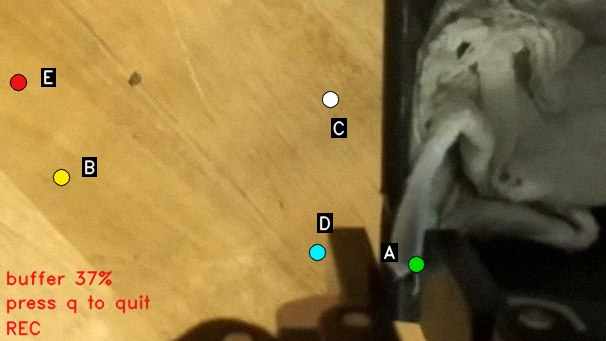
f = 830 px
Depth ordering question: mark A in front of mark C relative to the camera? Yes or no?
yes
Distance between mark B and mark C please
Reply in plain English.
0.125m or so.
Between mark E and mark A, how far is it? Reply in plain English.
Estimated: 0.234m.
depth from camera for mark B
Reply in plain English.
It's 0.357m away.
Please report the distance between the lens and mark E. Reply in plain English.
Roughly 0.347m.
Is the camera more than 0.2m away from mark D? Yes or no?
yes
